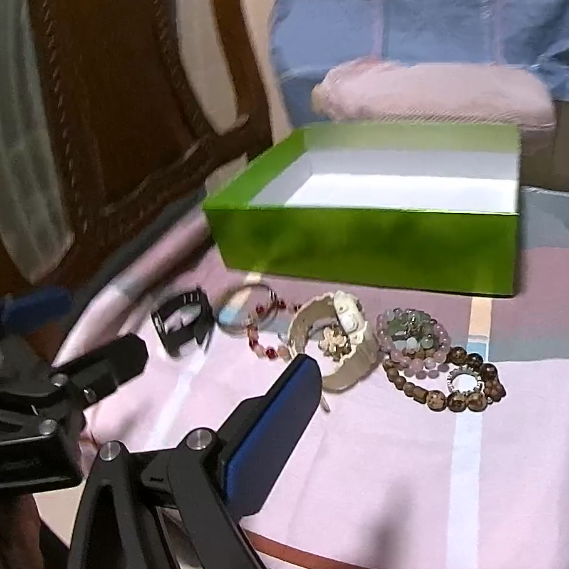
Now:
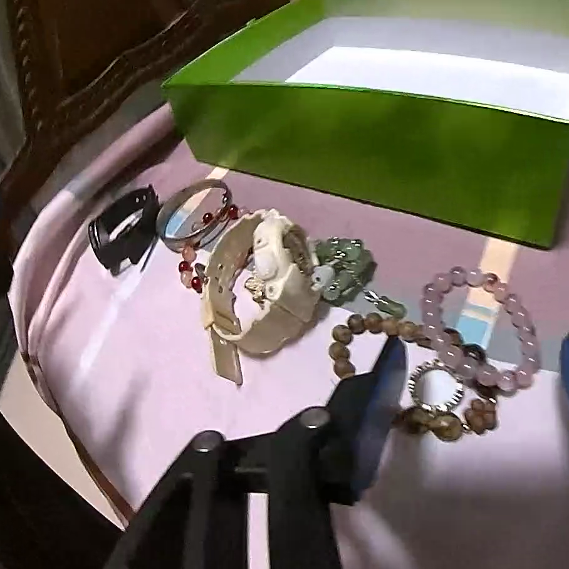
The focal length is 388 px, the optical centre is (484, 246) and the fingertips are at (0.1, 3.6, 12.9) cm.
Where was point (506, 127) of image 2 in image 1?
[468, 223]
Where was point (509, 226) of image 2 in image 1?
[484, 287]
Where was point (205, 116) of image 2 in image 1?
[231, 233]
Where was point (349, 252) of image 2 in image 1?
[384, 316]
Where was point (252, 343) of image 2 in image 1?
[339, 380]
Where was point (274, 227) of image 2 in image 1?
[349, 299]
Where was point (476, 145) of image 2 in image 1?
[450, 238]
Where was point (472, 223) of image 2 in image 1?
[458, 289]
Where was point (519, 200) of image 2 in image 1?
[487, 270]
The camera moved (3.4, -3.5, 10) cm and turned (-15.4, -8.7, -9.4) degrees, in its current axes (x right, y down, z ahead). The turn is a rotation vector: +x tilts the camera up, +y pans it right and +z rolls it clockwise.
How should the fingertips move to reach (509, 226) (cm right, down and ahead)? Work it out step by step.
In image 1: (484, 287)
Lens distortion: small
With the camera's turn undone = (484, 287) rotated by (15.4, 8.7, 9.4) degrees = (546, 187)
Shift in y = 187 - 226 = -39 px
Pixels from centre = 187 - 246 = -59 px
Depth = (focal length * move down - pixels from centre * move ahead) / shift = (388 * (-3.5) - (-59) * 10) / (-39) = (-1358 - (-590)) / (-39) = -768 / (-39) = 19.7 cm
Right of the camera = (x - centre x) * depth / focal length = (509 - 484) * 19.7 / 388 = 1.3 cm
Down from the camera = (y - centre y) * depth / focal length = (226 - 246) * 19.7 / 388 = -1.0 cm
From the fingertips = (right, down, depth) - fingertips = (1.3, -1.0, 19.7) - (0.1, 3.6, 12.9) = (1.2, -4.6, 6.8) cm
If I closed now, would that point be between the fingertips? no
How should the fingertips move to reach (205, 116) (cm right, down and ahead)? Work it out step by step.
In image 1: (231, 233)
Lens distortion: too large to triangulate
Depth by eye ≈ 19.2 cm
Right of the camera ≈ -18.1 cm
Down from the camera ≈ -8.4 cm
From the fingertips = (right, down, depth) - fingertips = (-18.1, -8.4, 19.2) - (0.1, 3.6, 12.9) = (-18.2, -12.0, 6.3) cm
If I closed now, would that point be between the fingertips? no
